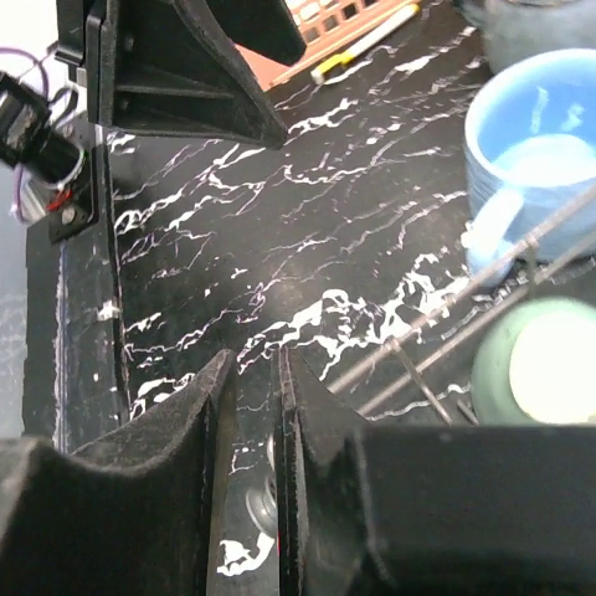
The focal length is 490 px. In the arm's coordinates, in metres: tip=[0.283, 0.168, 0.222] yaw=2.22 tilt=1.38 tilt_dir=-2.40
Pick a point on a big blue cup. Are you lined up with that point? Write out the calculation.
Big blue cup: pixel (566, 114)
Where the gripper would land, going straight down: (398, 459)
Offset right in the picture ≈ 0.144 m
Offset up in the picture ≈ 0.196 m
Picture right, in the arm's axes = (cos(yaw), sin(yaw)) = (cos(2.22), sin(2.22)) = (-0.605, 0.797)
Picture up, in the arm's axes = (-sin(yaw), cos(yaw)) = (-0.797, -0.605)
Move = offset right · picture right + offset up · picture up = 0.144 · (-0.605, 0.797) + 0.196 · (-0.797, -0.605) = (-0.243, -0.004) m
Goal = tip + move = (0.283, 0.168) + (-0.243, -0.004) = (0.040, 0.164) m
Distance to move = √((-0.243)² + (-0.004)²) = 0.243 m
Lined up (within 0.02 m)? 0.243 ≥ 0.02, so no
